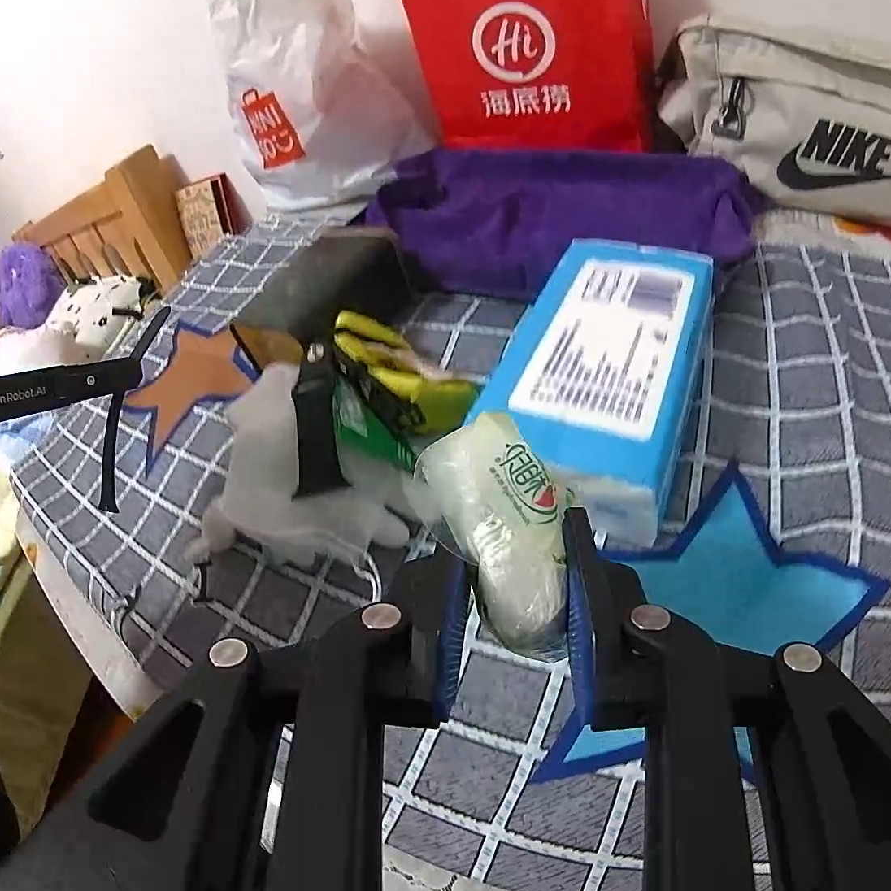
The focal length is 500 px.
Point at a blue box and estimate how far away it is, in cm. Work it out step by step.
Position in the image: (597, 374)
Opposite edges: (502, 358), (689, 405)
Apparent span = sqrt((689 - 502)^2 + (405 - 358)^2) = 193 px
Physical span ≈ 9.0 cm
Distance = focal length * physical span / apparent span = 500 * 9.0 / 193 = 23.3 cm
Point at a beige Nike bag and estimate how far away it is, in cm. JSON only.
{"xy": [828, 124], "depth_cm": 33.2}
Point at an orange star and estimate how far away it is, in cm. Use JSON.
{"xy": [210, 367], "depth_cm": 38.0}
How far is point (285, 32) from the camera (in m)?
0.374
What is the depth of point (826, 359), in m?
0.264
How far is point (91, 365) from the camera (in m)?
0.195
